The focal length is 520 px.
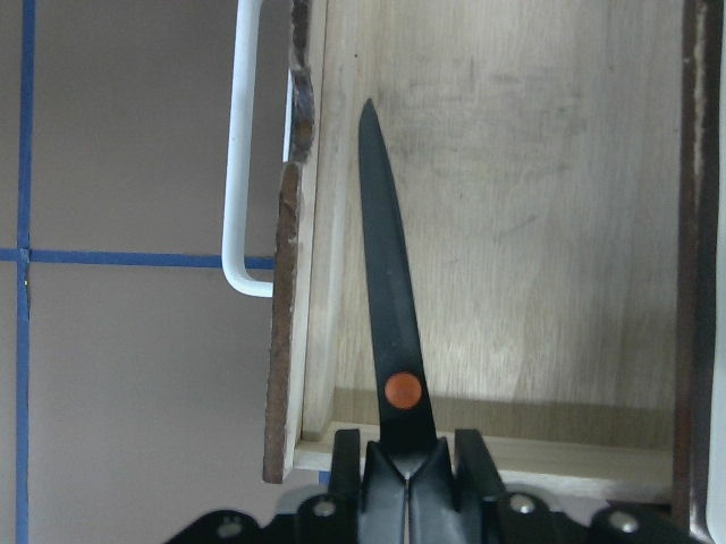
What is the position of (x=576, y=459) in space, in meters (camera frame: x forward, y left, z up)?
(0.260, -0.104, -0.094)

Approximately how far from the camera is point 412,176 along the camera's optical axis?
0.959ft

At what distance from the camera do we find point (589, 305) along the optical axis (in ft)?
0.935

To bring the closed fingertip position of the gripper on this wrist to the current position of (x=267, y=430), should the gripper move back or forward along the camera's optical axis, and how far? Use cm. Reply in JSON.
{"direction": "forward", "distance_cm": 7.4}

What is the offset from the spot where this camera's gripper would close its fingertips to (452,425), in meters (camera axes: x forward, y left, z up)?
(0.132, -0.035, -0.028)

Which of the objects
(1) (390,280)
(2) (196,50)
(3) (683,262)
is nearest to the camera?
(1) (390,280)

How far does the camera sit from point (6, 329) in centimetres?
41.2

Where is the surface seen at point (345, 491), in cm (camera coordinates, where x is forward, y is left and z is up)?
(12.1, 0.5, -5.1)

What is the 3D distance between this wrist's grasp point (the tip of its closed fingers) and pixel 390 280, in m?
0.056

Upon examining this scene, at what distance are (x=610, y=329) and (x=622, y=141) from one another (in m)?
0.102

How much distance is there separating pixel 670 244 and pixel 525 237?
77 mm

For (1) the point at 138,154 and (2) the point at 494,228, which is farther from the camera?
(1) the point at 138,154

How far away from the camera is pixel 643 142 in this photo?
28.2cm

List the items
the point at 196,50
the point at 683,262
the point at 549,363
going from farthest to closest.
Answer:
the point at 196,50, the point at 549,363, the point at 683,262

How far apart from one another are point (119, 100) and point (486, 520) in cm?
41.3

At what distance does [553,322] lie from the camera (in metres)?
0.286

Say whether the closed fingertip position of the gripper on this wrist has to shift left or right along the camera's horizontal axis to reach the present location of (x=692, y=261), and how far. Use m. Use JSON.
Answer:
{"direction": "right", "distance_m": 0.114}

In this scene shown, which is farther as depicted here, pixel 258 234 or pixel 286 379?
pixel 258 234

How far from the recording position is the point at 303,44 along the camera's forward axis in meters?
0.229

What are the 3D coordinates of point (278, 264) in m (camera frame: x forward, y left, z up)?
(0.231, 0.039, 0.003)

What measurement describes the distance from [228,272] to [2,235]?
10.43 inches

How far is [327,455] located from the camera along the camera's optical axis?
9.76 inches

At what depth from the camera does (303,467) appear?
249 millimetres

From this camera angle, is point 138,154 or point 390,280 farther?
point 138,154

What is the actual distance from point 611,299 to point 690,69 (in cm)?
12.4

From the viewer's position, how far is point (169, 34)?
0.410 metres

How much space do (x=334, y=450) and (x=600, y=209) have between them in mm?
212
